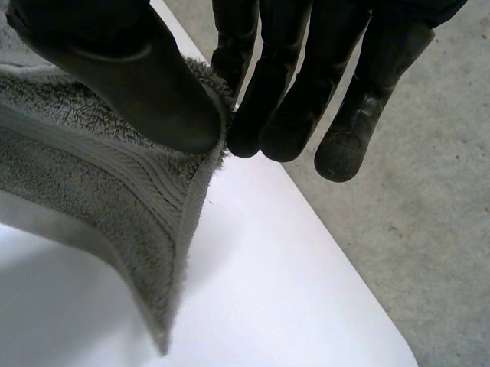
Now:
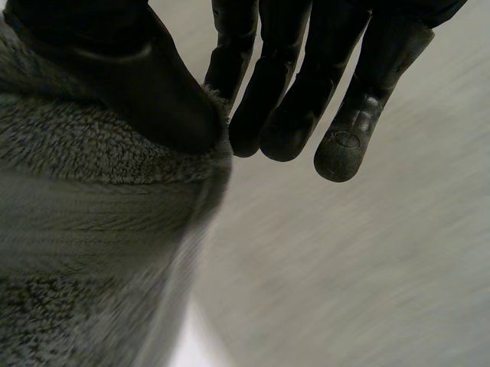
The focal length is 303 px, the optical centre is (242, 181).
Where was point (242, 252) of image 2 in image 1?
[389, 169]
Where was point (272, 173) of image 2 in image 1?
[424, 82]
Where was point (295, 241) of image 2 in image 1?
[451, 153]
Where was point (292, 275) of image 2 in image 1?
[447, 190]
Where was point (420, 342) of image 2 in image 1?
out of view
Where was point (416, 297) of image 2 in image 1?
out of view
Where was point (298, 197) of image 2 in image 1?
[457, 105]
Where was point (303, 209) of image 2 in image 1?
[463, 118]
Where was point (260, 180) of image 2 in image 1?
[409, 91]
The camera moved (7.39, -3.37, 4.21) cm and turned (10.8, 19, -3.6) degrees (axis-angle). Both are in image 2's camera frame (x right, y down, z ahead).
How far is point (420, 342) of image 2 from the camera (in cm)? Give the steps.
Same point in image 1: out of view, so can't triangulate
Depth by eye ≈ 51.3 cm
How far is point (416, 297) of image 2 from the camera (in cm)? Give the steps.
Same point in image 1: out of view, so can't triangulate
Depth by eye ≈ 51.6 cm
